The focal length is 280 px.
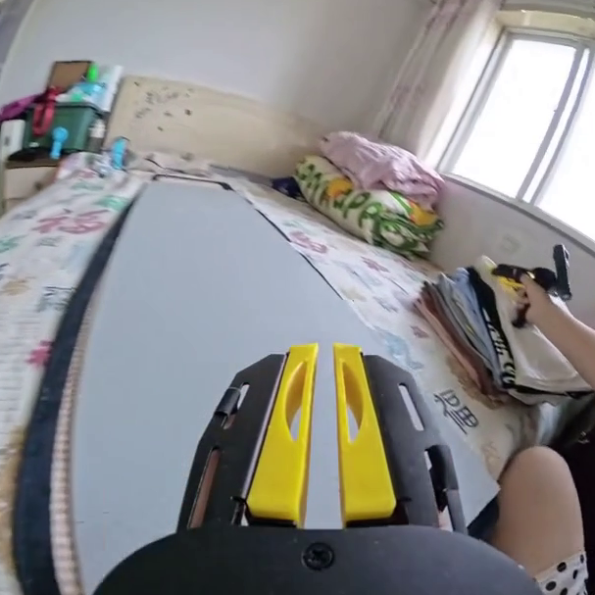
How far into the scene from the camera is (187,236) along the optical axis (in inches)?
34.82

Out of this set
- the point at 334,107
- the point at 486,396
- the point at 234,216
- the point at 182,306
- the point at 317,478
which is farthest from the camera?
the point at 334,107

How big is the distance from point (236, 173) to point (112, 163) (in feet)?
4.077

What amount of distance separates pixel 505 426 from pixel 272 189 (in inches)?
103.85

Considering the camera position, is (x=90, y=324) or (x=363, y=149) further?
(x=363, y=149)

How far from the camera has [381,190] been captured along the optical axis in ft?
6.101

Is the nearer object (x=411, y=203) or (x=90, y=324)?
(x=90, y=324)

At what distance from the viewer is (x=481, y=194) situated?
179.4cm

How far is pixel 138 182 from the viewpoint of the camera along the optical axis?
5.168ft

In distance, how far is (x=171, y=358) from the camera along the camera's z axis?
1.391 feet

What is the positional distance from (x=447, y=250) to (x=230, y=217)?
1.737 meters

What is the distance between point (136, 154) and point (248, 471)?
2.769 metres

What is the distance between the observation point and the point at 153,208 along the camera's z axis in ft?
3.543

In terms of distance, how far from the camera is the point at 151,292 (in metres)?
0.559

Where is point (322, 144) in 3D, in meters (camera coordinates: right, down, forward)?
(0.215, -1.479, 2.475)

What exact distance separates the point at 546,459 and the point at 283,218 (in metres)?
1.650

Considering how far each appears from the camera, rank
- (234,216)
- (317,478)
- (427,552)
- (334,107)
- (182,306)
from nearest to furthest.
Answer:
(427,552) → (317,478) → (182,306) → (234,216) → (334,107)

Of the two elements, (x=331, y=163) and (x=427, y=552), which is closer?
(x=427, y=552)

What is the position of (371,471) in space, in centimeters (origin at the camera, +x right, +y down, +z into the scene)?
(1.9, 4.6, 6.2)

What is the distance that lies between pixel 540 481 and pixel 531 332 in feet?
1.448

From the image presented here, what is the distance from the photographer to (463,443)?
1.412 feet

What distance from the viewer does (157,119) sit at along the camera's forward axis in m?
2.292

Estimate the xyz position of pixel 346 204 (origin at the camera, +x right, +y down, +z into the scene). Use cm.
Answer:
(34.3, -68.1, 194.7)
